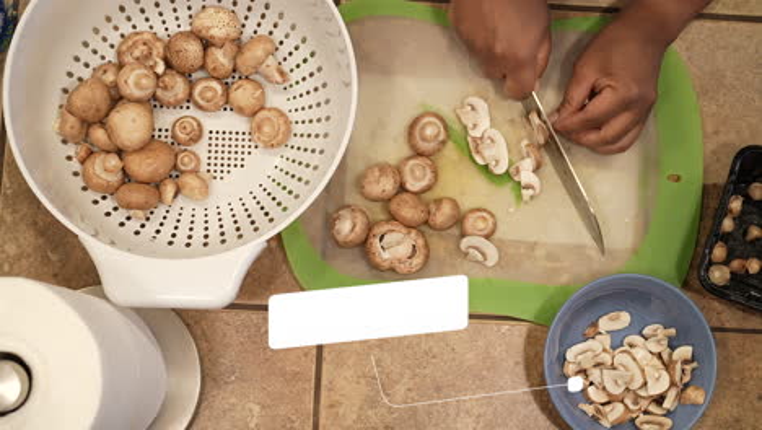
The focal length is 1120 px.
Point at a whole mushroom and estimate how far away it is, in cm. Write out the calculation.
Position in the image: (396, 248)
Edge pixels: (367, 240), (427, 258)
Apparent size = sqrt((427 - 367)**2 + (258 - 240)**2) = 63 px
Actual size ~ 5.1 cm
Depth = focal length * actual size / apparent size = 1120 * 5.1 / 63 = 90.7 cm
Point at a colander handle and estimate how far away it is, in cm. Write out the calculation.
Position in the image: (171, 277)
Edge pixels: (98, 272), (241, 279)
Apparent size = sqrt((241 - 98)**2 + (279 - 272)**2) = 143 px
Actual size ~ 10.6 cm
Depth = focal length * actual size / apparent size = 1120 * 10.6 / 143 = 83.0 cm
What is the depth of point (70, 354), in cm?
74.5
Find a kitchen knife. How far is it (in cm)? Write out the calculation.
Position in the image: (567, 175)
Edge pixels: (531, 95), (604, 254)
Apparent size = sqrt((604 - 531)**2 + (254 - 95)**2) = 175 px
Actual size ~ 14.6 cm
Depth = focal length * actual size / apparent size = 1120 * 14.6 / 175 = 93.4 cm
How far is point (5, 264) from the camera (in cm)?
94.1
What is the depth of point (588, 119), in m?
0.910
